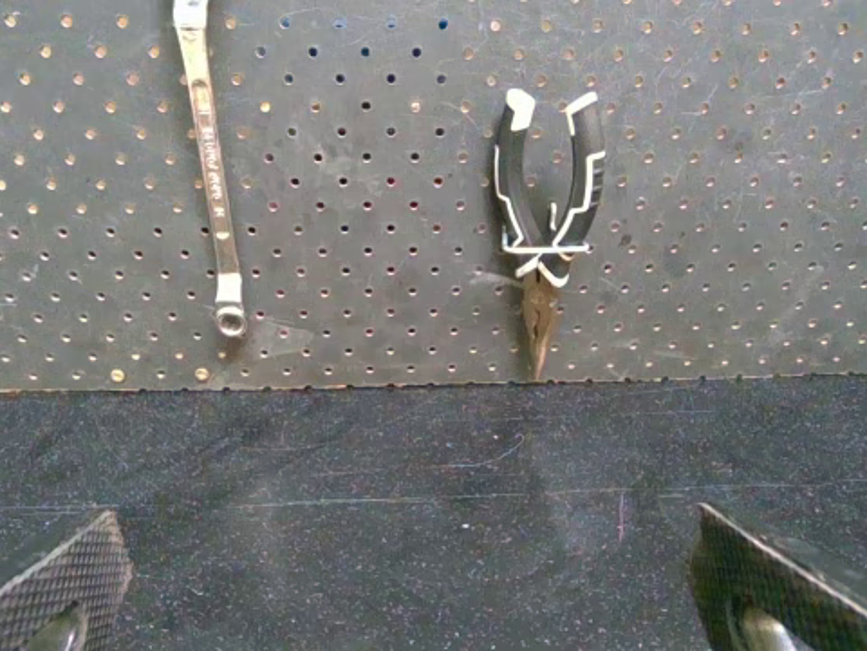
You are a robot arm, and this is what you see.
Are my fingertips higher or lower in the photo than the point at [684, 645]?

The fingertips are higher in the photo.

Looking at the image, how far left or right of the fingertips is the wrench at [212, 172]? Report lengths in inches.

4.3 in left, roughly.

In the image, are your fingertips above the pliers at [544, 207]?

No.

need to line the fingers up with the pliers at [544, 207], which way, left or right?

Right, I think.

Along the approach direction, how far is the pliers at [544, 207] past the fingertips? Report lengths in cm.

26.0 cm in the pointing direction.

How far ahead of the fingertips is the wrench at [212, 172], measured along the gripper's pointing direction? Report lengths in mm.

Estimated 235 mm.

